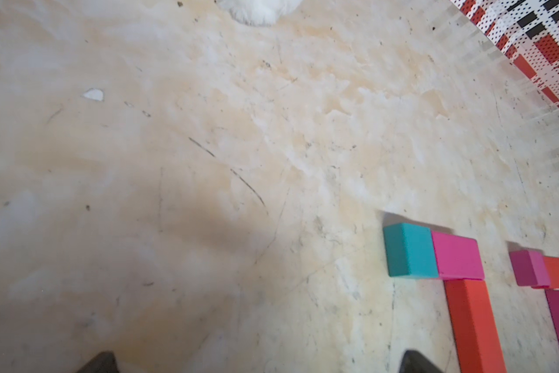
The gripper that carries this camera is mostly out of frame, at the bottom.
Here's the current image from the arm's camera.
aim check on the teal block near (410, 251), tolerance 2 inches nope
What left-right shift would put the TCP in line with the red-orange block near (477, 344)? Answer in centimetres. right by 14.2
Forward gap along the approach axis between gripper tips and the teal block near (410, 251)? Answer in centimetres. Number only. 8.2
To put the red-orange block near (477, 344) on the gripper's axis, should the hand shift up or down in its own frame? down
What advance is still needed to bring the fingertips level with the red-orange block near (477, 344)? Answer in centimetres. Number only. 6.8
